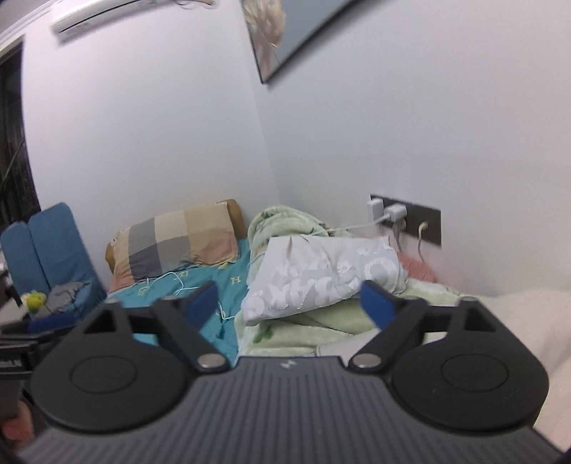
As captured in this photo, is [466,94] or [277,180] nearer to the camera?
[466,94]

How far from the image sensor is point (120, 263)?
3.820ft

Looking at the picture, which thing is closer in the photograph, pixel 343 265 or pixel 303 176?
pixel 343 265

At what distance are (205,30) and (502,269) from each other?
185.5 cm

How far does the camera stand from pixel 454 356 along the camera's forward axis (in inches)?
2.00

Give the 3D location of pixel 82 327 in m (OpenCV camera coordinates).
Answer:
(-0.068, 0.035, 0.061)

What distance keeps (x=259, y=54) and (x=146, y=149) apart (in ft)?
2.718

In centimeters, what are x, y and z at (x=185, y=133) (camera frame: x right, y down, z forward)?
(-61.6, -51.9, 140.4)

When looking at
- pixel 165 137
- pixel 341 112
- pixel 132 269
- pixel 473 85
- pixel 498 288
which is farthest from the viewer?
pixel 165 137

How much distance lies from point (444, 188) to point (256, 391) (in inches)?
22.09

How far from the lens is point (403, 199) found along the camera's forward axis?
0.624 m

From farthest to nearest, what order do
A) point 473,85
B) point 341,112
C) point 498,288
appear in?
1. point 341,112
2. point 498,288
3. point 473,85

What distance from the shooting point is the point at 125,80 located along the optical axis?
120.3cm

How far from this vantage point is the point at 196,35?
4.216 ft

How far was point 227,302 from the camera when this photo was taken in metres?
0.869

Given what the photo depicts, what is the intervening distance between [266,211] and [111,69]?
1.335 metres

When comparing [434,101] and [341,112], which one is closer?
[434,101]

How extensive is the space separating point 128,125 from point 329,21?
126.4cm

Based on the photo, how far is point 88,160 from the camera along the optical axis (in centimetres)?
121.8

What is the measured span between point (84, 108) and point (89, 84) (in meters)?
0.158

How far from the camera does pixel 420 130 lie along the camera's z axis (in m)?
0.494

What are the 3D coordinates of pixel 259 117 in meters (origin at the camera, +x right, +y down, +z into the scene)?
(-0.188, -0.634, 1.513)

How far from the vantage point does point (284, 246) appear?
22.01 inches
